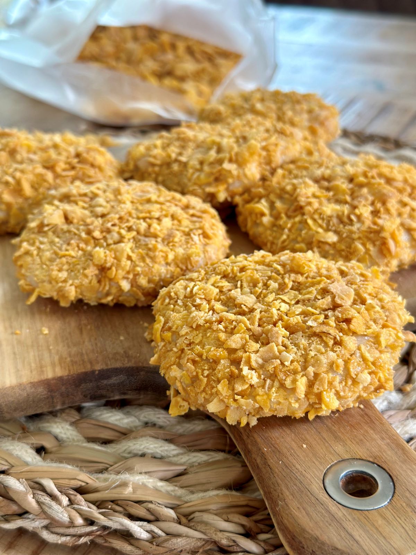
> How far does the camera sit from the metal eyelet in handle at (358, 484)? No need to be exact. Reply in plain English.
Depth: 0.31 m.
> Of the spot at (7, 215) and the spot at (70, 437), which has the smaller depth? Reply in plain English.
The spot at (70, 437) is nearer the lens.
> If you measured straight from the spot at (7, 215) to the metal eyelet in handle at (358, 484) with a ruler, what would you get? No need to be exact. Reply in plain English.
Just about 0.20 m.
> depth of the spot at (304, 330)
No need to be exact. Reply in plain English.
Depth: 0.32 m.
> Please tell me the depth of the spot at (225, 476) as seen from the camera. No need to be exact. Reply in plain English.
Around 0.32 m.
